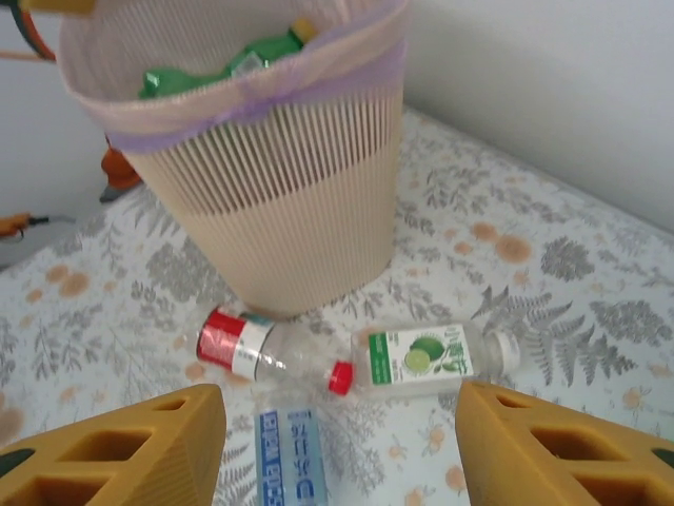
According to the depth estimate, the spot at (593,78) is 487 millimetres from the camera.
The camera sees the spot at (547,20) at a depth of 488 millimetres.
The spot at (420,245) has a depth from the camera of 520 millimetres.
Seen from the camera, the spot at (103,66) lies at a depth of 339 millimetres.
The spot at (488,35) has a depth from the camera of 555 millimetres.
